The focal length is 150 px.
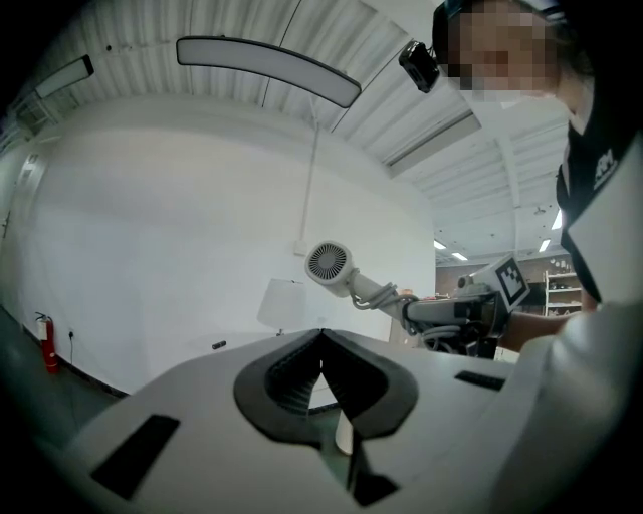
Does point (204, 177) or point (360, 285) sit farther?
point (204, 177)

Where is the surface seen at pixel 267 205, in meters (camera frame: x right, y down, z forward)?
(-0.363, -0.361, 1.005)

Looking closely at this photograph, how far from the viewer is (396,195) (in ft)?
5.472

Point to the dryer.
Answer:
(329, 264)

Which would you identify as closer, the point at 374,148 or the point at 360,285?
the point at 360,285

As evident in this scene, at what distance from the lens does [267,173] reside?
3.397 ft

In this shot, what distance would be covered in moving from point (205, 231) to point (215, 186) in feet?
1.089

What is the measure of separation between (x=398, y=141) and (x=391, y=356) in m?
2.052

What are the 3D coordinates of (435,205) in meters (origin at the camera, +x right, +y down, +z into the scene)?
(2.080, -0.919, 2.248)

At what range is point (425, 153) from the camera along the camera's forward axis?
4.084 ft

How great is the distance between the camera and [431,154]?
118.3 centimetres

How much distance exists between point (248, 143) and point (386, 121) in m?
1.348

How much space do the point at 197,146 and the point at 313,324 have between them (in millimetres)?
1635

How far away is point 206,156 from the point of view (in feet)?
2.806

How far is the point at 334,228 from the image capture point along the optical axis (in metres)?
1.201

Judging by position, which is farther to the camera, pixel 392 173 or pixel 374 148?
pixel 392 173

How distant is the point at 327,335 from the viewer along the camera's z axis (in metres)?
0.097

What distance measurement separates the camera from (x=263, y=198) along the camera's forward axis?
0.999 meters
